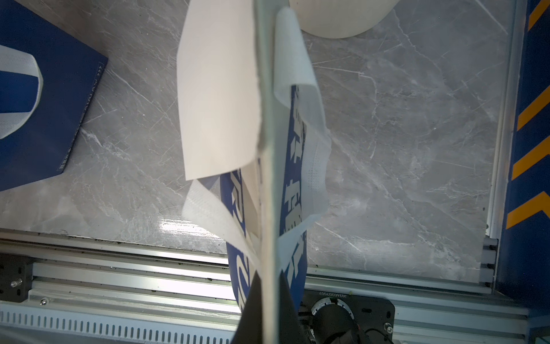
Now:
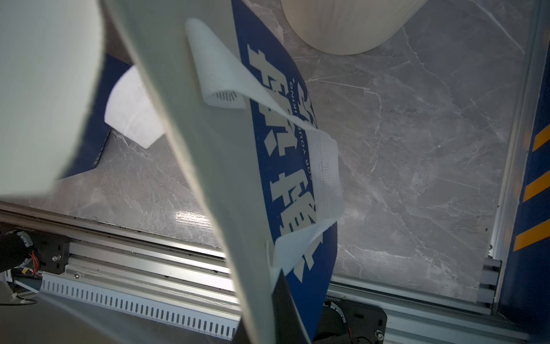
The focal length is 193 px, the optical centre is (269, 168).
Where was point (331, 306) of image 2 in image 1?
[337, 303]
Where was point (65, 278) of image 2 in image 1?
[28, 306]
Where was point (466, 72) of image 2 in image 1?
[455, 53]
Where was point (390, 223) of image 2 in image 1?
[392, 210]
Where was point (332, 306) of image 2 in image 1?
[339, 303]
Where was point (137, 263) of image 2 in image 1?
[118, 279]
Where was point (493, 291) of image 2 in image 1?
[492, 269]
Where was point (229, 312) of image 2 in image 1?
[227, 323]
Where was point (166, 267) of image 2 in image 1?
[153, 281]
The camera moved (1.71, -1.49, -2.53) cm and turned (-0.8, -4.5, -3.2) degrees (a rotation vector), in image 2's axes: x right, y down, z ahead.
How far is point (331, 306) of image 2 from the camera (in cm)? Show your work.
Match in image 1: (337, 303)
Lens distortion: small, but non-square pixels can throw off triangulation
Depth by eye ~ 31.9 cm
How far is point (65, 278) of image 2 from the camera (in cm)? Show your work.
Match in image 1: (28, 306)
Lens distortion: small, but non-square pixels can throw off triangulation
Depth by eye ~ 39.3 cm
